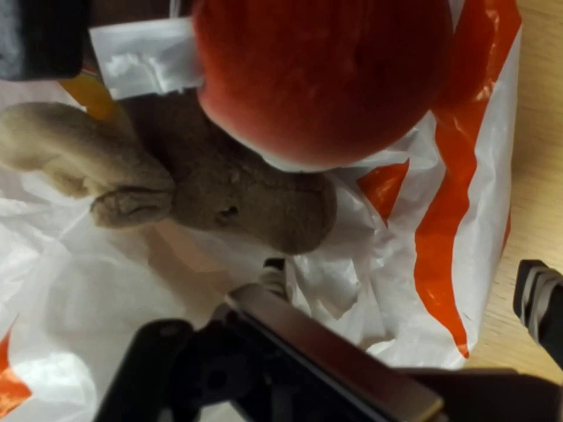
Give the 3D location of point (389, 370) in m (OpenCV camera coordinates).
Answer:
(0.021, 0.031, 0.083)

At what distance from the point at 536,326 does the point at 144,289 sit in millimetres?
137

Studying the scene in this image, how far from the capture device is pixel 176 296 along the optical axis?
0.158 meters

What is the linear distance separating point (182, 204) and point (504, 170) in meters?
0.119

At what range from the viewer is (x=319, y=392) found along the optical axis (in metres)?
0.084

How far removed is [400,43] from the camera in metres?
0.111

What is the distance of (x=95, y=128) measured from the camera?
13.9 cm

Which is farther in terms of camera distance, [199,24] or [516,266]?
[516,266]

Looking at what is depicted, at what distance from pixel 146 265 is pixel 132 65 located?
0.243 ft

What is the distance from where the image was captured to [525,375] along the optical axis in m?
0.090

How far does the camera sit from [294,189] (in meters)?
0.153

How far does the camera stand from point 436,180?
0.182 meters

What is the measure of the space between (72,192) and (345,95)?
10.0 cm

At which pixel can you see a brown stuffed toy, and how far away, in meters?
(248, 200), 0.158 meters

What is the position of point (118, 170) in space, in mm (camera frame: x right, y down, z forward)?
(-51, -13, 142)

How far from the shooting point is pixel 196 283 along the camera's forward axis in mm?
164

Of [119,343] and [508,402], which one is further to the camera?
[119,343]

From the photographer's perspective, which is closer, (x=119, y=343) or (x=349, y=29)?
(x=349, y=29)
